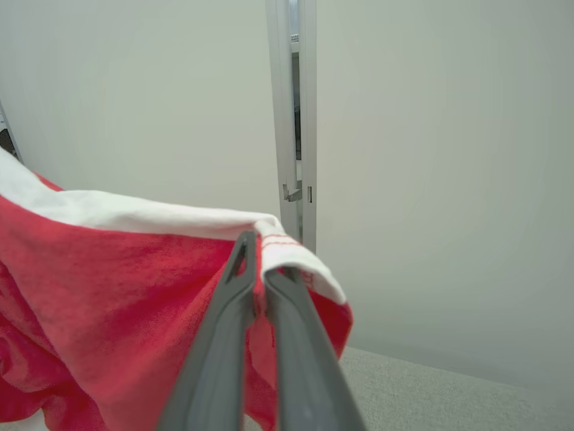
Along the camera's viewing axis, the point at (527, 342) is 0.587 metres out.
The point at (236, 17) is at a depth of 0.519 metres.
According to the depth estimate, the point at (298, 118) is 0.562 metres from the camera.
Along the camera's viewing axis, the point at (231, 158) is 0.635 metres out.
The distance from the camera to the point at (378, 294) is 0.647 metres.
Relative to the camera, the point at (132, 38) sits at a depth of 0.594 metres.
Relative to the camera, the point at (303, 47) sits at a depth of 0.509 metres.
